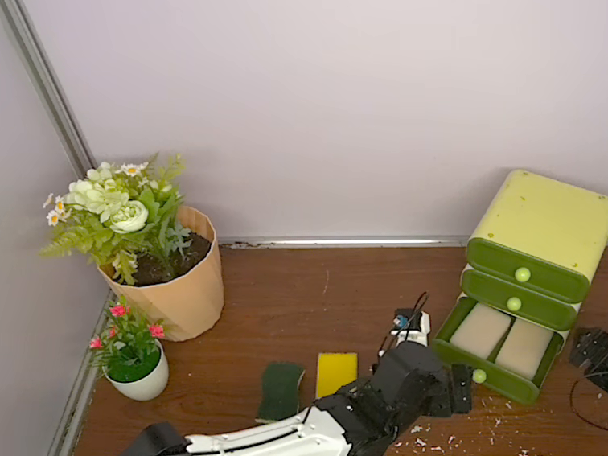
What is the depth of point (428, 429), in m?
0.965
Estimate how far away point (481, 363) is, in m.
0.988
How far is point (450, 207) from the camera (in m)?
1.166
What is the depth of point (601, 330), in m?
0.800
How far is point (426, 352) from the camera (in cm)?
69.4
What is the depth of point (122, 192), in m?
0.855
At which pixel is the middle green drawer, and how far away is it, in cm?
(488, 288), 97.4 cm
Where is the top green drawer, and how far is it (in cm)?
(515, 265), 92.5 cm
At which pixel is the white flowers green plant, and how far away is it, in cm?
(128, 217), 84.3 cm
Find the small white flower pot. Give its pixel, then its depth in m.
(150, 386), 0.949 m
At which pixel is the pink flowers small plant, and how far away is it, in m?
(130, 347), 0.955 m
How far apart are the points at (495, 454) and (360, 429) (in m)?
0.381
